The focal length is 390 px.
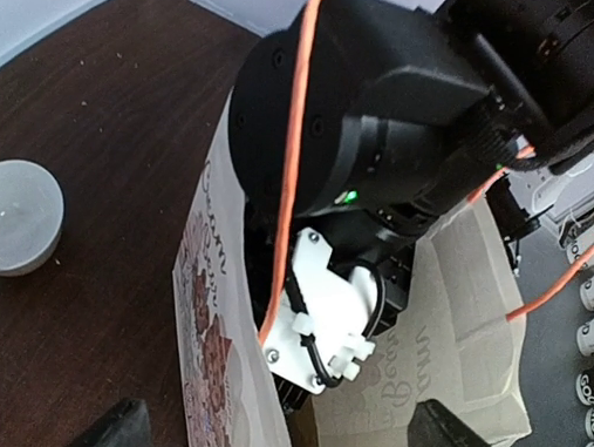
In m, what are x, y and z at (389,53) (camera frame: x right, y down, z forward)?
(0.022, -0.039, 0.084)

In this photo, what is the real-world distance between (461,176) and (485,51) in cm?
5.0

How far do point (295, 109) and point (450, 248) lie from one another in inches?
6.41

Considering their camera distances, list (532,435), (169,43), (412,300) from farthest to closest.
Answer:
1. (169,43)
2. (532,435)
3. (412,300)

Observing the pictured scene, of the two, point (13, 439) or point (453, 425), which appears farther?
point (13, 439)

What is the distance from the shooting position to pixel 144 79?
0.508 metres

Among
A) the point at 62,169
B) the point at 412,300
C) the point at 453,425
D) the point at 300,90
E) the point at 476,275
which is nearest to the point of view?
the point at 453,425

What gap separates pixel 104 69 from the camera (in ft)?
1.614

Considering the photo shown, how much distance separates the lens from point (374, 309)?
19.9 cm

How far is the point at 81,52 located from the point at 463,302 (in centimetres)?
58.6

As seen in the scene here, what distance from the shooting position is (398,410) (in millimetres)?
237

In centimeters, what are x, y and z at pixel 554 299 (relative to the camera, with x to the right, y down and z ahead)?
(47.5, 14.0, 61.3)

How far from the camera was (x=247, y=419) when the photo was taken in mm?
151

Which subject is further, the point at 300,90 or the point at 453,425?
the point at 300,90

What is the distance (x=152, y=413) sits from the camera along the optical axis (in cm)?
32.3

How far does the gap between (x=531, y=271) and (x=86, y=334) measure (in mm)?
685

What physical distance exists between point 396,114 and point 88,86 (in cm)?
50.8

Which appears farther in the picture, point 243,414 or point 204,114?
point 204,114

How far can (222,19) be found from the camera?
0.639 meters

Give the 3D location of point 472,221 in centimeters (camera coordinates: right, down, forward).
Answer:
(10.4, -0.1, 21.8)

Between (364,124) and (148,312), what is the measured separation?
33.7 centimetres

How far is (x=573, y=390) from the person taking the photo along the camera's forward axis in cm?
53.1

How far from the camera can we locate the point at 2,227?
325mm
